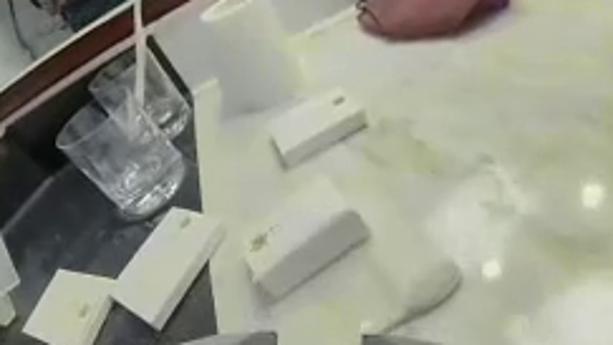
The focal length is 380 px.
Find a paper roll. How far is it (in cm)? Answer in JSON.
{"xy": [251, 54], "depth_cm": 34.4}
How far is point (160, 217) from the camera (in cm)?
30.9
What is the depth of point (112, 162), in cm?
28.8
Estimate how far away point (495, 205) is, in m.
0.204
